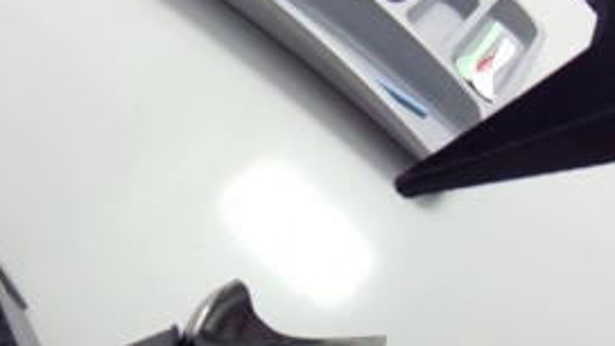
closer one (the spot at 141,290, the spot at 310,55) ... The spot at 141,290
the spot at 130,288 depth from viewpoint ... 28.6cm
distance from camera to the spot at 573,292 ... 40.0cm
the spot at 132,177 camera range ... 32.1cm
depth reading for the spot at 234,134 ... 36.1cm
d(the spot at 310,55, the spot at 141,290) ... 22.0cm
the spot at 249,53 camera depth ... 40.3cm
